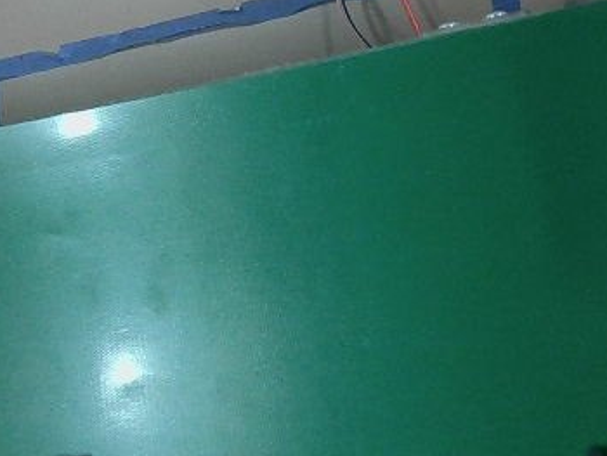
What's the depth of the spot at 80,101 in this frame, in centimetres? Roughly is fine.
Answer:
36
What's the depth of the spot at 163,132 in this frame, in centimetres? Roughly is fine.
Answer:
27
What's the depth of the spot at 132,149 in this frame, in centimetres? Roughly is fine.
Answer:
28
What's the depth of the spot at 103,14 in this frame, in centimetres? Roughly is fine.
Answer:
36
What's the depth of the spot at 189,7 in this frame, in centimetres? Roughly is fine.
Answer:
34
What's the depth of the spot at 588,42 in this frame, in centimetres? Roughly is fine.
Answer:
23
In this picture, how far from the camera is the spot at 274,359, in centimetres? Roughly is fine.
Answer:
27
